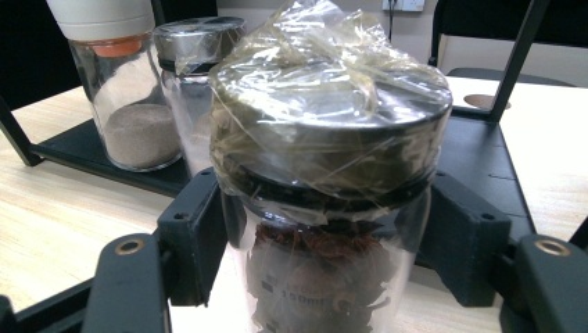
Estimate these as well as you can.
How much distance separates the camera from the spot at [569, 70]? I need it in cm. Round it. About 140cm
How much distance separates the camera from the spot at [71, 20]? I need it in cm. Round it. About 19cm
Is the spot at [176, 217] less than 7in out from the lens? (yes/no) Yes
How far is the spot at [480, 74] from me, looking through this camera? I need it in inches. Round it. About 49in
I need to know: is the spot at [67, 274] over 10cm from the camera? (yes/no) Yes
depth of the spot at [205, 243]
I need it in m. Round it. About 0.08m
